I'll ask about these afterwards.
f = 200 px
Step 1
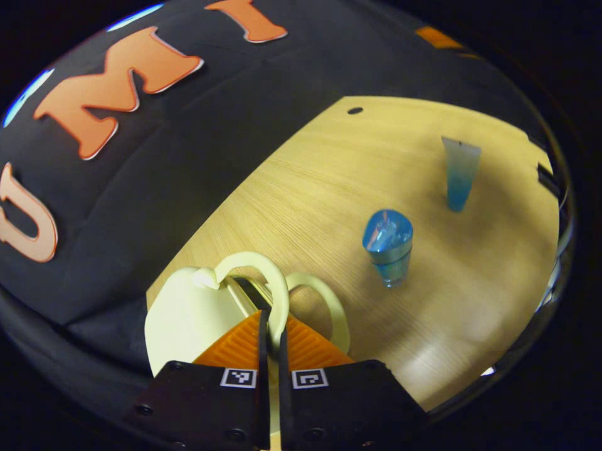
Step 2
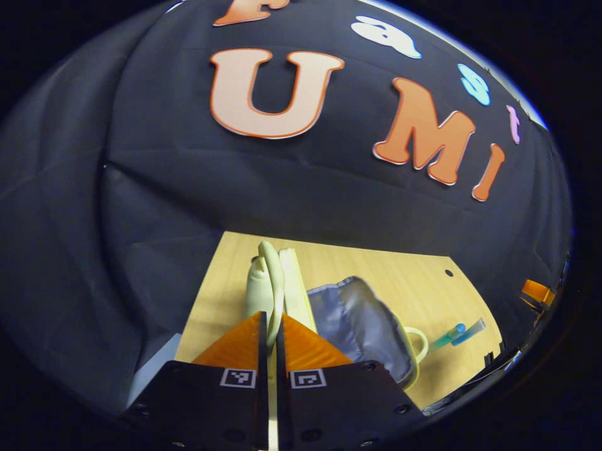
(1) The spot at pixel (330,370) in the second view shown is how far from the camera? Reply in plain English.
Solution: Approximately 0.054 meters.
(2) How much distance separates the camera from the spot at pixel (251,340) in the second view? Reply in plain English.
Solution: Depth: 0.076 meters.
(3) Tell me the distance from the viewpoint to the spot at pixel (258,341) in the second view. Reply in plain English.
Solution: Estimated at 0.075 meters.
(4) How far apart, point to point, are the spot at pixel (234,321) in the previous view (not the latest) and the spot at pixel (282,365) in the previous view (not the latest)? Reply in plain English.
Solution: Best guess: 0.071 meters.
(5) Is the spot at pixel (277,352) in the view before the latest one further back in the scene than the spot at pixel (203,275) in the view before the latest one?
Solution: No.
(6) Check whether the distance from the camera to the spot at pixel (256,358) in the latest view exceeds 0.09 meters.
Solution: No.
